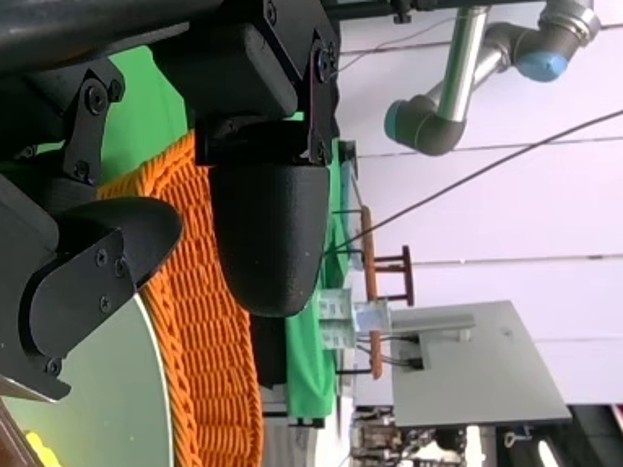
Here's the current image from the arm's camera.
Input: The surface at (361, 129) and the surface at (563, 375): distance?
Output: around 1.19m
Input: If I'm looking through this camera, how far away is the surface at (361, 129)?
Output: around 2.15m
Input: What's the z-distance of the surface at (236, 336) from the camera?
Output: around 0.55m
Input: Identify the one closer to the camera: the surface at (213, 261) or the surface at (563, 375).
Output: the surface at (213, 261)
